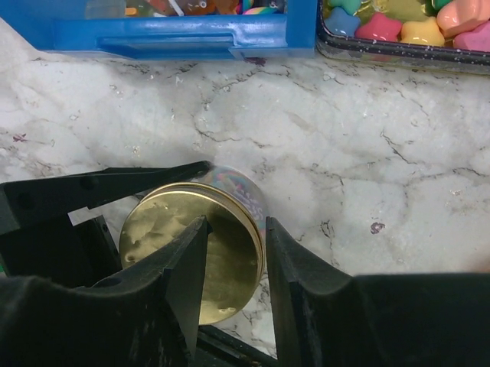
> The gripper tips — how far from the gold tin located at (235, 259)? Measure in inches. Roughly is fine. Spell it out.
one inch
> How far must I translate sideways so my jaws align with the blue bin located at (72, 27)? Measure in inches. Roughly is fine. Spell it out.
left by three inches
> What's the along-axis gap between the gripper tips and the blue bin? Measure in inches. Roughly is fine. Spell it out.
three inches
